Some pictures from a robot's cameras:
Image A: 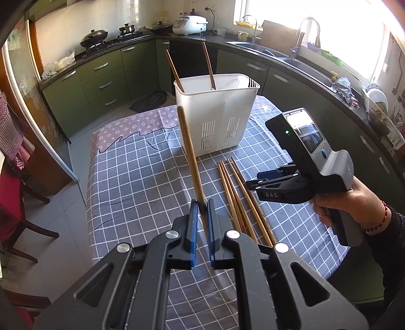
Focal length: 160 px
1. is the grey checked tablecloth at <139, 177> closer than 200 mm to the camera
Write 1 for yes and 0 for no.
0
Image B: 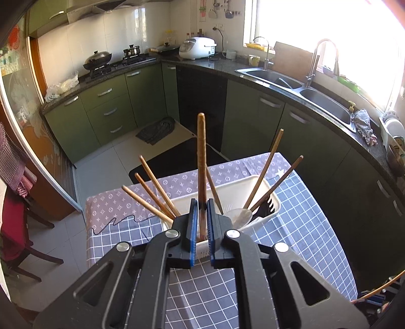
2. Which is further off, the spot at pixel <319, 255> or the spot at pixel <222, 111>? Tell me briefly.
Probably the spot at pixel <222, 111>.
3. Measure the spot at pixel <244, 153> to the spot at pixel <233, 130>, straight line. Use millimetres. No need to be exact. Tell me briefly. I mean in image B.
Around 191 mm, point to point.
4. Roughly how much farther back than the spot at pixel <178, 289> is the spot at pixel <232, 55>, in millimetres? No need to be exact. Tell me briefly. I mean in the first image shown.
625 mm behind.
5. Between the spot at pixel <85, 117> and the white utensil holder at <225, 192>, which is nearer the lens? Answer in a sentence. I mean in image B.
The white utensil holder at <225, 192> is closer to the camera.
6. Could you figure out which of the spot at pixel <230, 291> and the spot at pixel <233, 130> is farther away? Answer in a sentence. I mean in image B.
The spot at pixel <233, 130> is more distant.
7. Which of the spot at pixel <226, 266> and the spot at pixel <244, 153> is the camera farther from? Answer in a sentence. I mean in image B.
The spot at pixel <244, 153> is farther.
